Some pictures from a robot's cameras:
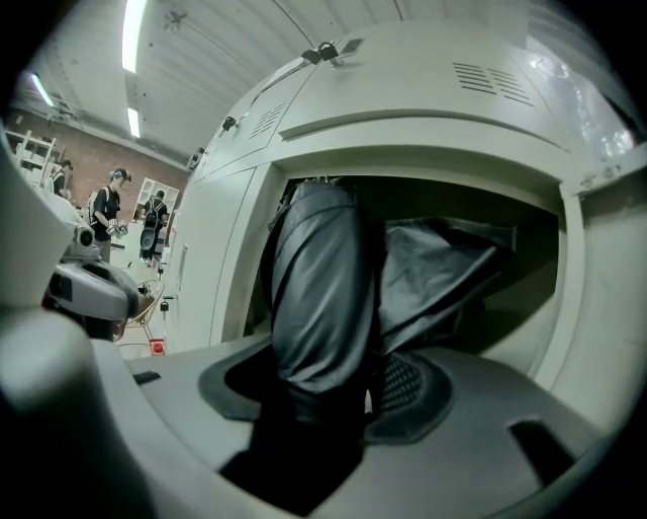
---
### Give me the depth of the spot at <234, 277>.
147 millimetres

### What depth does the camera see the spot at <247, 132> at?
223 millimetres

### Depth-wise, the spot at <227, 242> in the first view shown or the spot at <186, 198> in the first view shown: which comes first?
the spot at <227, 242> in the first view shown

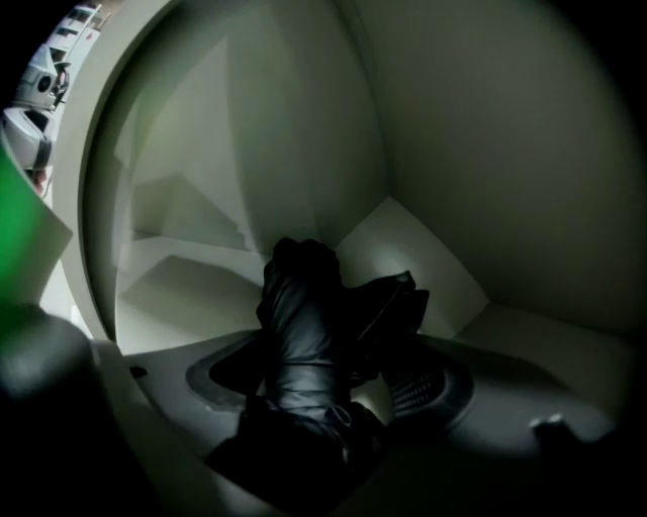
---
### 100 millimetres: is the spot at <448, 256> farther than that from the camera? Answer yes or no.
yes

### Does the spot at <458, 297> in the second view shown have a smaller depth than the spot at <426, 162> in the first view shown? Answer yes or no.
no

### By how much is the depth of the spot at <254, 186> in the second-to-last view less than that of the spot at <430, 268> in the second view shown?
106 millimetres

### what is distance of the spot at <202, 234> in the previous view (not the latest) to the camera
226 millimetres

